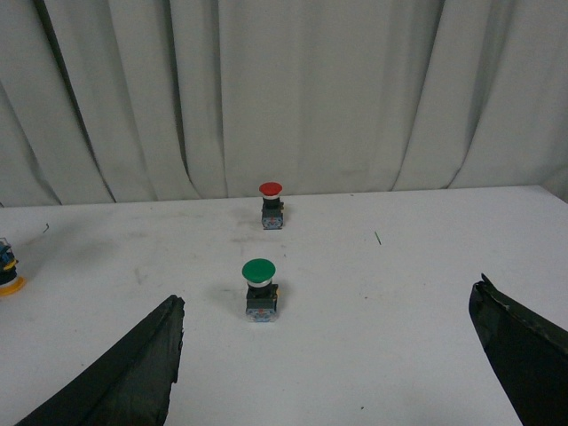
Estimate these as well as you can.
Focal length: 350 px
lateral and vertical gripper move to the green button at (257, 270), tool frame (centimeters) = 3.9 to the left, 18.4 down
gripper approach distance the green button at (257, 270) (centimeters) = 24.2
